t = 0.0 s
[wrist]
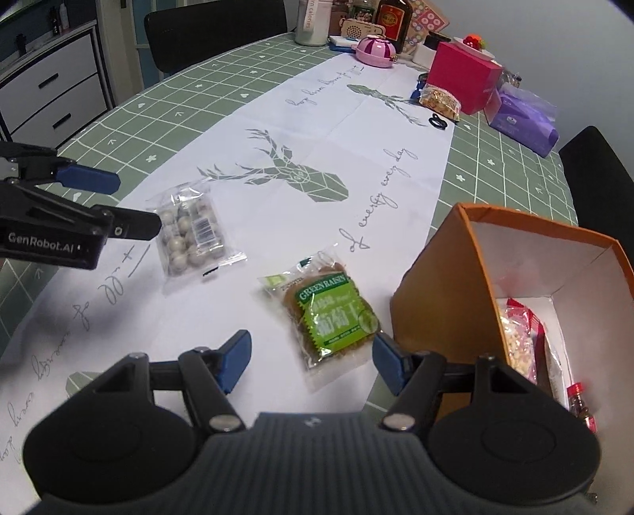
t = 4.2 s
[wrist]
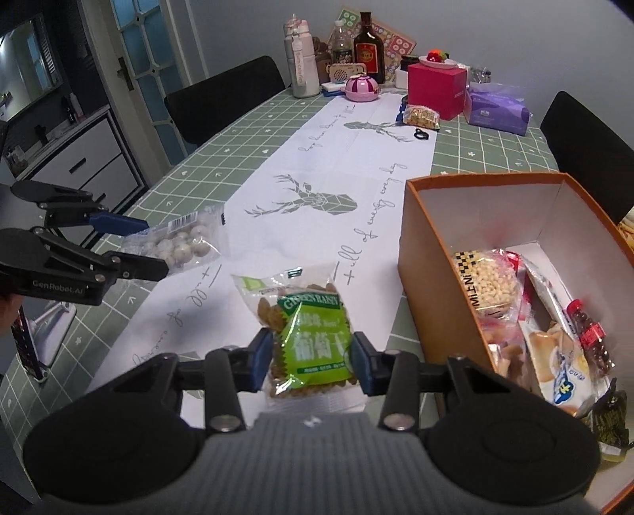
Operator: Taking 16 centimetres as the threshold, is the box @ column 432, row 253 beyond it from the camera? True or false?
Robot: True
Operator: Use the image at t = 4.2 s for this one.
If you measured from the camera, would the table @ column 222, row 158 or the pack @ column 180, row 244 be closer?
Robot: The pack
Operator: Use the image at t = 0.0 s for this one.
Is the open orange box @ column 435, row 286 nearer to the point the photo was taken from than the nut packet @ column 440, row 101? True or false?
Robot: True
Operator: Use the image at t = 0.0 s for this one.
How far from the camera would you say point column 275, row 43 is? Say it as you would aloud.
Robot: Fifty-eight centimetres
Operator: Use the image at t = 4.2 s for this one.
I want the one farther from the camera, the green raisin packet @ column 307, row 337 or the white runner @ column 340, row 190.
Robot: The white runner
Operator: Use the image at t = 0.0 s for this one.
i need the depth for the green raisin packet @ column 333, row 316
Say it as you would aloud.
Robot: Twenty centimetres
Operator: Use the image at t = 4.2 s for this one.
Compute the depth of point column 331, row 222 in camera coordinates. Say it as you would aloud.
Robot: Thirty-nine centimetres
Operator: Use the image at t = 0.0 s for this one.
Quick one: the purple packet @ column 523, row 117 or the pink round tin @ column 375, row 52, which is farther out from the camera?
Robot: The pink round tin
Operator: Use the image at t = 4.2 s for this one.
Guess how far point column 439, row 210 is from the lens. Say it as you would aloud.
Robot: Twenty-seven centimetres
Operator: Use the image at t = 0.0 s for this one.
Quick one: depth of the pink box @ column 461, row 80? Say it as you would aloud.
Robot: Forty-four centimetres
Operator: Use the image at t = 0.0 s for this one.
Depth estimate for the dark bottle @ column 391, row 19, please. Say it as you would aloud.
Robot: Fifty-eight centimetres
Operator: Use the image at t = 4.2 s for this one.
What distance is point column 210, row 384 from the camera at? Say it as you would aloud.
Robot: Seven centimetres
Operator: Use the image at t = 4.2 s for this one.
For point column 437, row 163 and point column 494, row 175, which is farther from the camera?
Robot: Point column 437, row 163
